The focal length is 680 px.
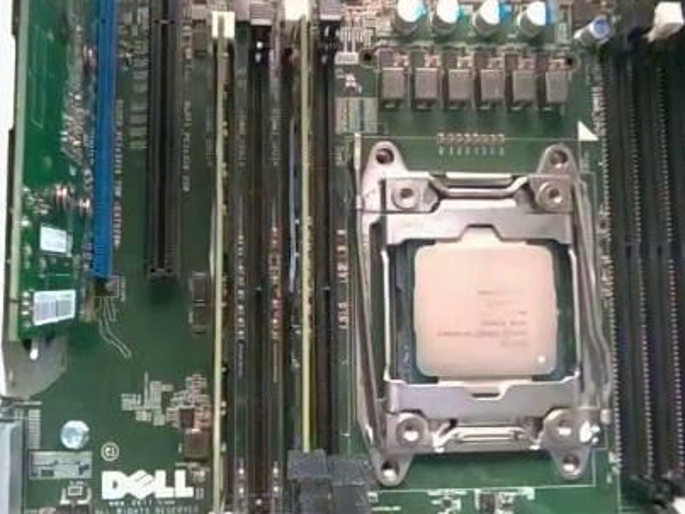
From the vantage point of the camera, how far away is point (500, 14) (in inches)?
8.26

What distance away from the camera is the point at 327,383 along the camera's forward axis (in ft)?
0.67

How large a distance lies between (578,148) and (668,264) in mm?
46

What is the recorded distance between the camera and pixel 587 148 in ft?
0.73

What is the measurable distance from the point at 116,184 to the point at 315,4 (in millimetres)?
84

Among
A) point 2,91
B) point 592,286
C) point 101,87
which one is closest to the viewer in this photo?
point 2,91

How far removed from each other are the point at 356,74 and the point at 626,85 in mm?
87

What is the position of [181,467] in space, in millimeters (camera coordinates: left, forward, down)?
(48, 198, 62)

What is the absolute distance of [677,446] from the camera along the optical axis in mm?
217

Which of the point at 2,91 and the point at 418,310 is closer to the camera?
the point at 2,91

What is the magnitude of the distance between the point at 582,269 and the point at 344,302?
0.246ft

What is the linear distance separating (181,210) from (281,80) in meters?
0.05

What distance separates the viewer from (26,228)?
5.10 inches

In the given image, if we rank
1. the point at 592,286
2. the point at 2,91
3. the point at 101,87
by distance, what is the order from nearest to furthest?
the point at 2,91 < the point at 101,87 < the point at 592,286

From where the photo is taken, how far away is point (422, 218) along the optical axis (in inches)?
8.08

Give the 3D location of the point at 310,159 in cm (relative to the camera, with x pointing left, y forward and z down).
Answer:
(1.0, 20.5, -3.0)

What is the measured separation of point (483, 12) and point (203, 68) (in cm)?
8.9

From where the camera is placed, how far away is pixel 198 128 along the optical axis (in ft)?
0.67

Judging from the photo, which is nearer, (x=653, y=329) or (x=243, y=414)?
(x=243, y=414)

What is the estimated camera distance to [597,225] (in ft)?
0.72

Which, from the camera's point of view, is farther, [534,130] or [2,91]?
[534,130]

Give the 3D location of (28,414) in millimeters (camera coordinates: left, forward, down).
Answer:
(92, 192, 46)

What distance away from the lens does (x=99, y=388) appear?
19.5cm
